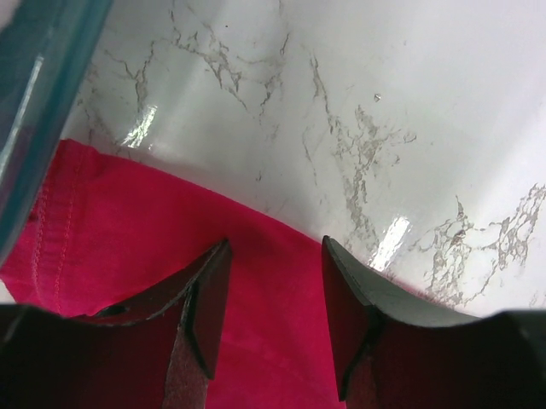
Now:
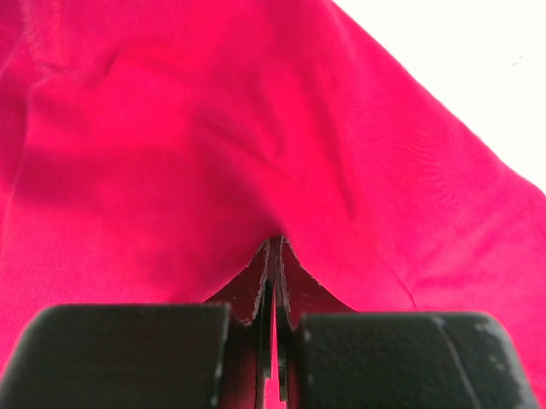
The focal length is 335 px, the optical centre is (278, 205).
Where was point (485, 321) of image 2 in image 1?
on the gripper
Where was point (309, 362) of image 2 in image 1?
on the gripper
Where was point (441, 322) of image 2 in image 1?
on the gripper
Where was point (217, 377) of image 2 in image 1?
on the gripper
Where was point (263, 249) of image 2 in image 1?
on the gripper
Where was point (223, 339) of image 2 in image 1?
on the gripper
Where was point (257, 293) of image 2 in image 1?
on the gripper
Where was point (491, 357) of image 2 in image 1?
on the gripper
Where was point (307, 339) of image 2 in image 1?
on the gripper
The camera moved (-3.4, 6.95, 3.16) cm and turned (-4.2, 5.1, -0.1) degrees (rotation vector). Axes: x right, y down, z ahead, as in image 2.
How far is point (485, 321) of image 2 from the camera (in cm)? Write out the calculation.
In image 1: it moves with the camera, so can't triangulate
Estimated depth ~ 3.3 cm
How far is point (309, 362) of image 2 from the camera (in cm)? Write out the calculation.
In image 1: it moves with the camera, so can't triangulate
Estimated depth ~ 3.1 cm
